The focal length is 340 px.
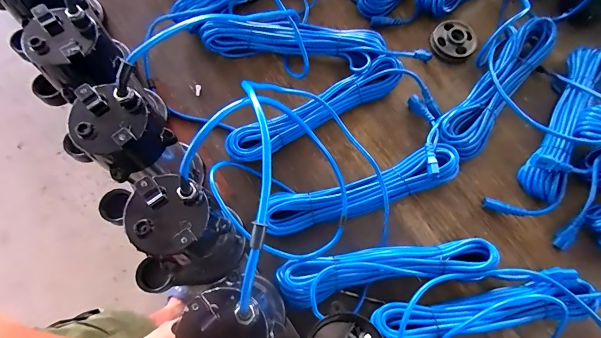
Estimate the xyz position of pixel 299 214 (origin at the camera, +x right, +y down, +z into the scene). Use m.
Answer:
(-0.002, 0.075, 0.553)

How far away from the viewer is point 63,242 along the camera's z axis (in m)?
1.339

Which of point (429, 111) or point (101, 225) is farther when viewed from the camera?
point (101, 225)

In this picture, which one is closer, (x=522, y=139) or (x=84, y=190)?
(x=522, y=139)

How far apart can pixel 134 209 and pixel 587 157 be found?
740 millimetres

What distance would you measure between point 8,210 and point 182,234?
1491mm

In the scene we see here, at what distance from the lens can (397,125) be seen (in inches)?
25.57

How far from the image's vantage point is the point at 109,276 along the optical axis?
4.241 feet

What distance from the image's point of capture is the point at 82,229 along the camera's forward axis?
53.76 inches

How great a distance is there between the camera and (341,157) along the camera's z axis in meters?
0.617

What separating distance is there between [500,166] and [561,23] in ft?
1.238

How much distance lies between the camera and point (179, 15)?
2.037 feet

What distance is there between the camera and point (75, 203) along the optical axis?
1.383 metres

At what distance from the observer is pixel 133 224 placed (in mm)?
332

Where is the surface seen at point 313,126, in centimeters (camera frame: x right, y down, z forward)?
(2.4, -7.8, 61.9)

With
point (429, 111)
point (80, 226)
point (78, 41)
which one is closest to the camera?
point (78, 41)

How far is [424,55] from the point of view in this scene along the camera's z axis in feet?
2.190

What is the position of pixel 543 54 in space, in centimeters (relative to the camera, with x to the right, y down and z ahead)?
(48.0, -22.6, 66.2)

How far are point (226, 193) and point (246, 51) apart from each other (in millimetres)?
290

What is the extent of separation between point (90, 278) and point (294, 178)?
1.107m

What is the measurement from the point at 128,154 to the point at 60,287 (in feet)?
3.922

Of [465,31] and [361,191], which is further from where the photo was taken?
[465,31]

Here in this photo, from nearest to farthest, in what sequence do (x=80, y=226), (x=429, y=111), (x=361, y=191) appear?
(x=361, y=191) → (x=429, y=111) → (x=80, y=226)
